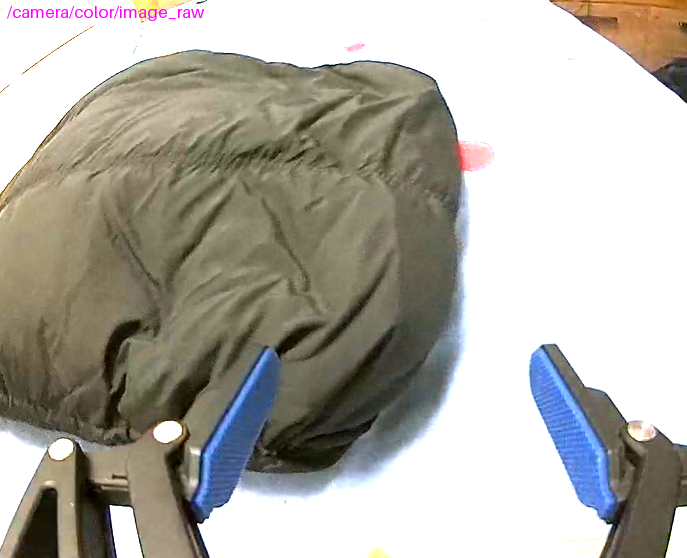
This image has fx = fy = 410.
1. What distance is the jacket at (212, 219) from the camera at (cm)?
Approx. 21.6 cm.
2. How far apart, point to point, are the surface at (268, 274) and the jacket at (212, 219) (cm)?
Approx. 5.0 cm.
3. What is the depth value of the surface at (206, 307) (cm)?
Approx. 19.7 cm.
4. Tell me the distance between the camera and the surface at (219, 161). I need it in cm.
Approx. 22.7 cm.
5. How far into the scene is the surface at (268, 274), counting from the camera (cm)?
Approx. 20.0 cm.
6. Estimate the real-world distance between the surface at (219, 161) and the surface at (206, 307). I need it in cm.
Approx. 8.8 cm.
